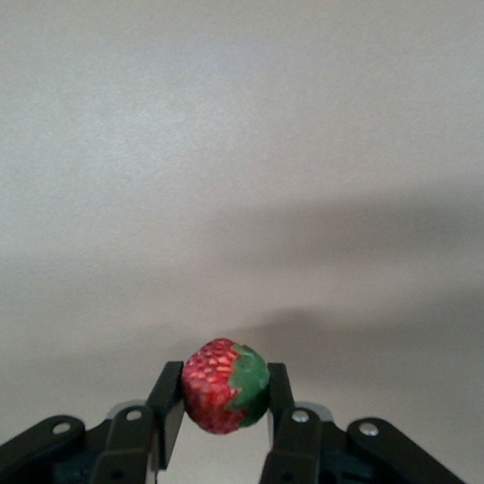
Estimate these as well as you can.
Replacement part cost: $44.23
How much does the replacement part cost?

The replacement part costs $44.23.

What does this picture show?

A black two-fingered gripper holds a red strawberry with a green top in front of a plain, pale grey surface with soft shadows.

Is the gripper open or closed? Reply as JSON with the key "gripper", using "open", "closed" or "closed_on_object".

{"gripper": "closed_on_object"}

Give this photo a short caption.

Robot gripper at work

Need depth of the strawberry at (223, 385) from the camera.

13.3 centimetres

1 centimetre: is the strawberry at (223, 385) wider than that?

yes

